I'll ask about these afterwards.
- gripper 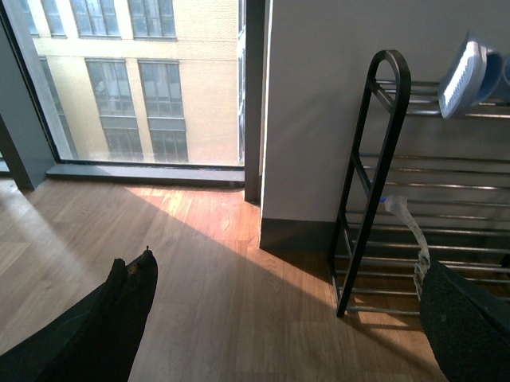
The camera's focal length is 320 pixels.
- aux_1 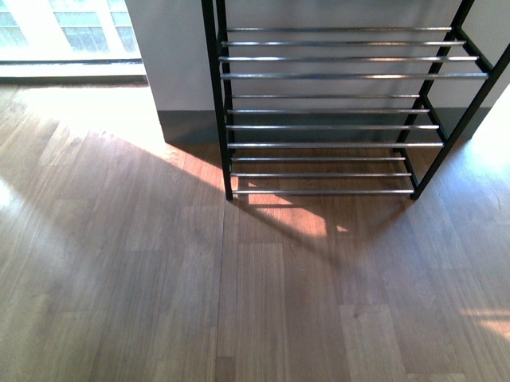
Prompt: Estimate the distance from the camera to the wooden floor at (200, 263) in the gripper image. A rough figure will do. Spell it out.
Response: eighty centimetres

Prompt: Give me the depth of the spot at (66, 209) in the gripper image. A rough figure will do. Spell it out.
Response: one hundred centimetres

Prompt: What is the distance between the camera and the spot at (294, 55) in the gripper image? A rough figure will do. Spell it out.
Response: fifty-five centimetres

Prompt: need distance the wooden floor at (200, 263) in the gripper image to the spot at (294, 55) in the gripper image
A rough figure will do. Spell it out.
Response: fifty-three centimetres

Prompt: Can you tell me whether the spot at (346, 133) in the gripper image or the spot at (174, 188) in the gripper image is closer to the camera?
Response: the spot at (346, 133) in the gripper image

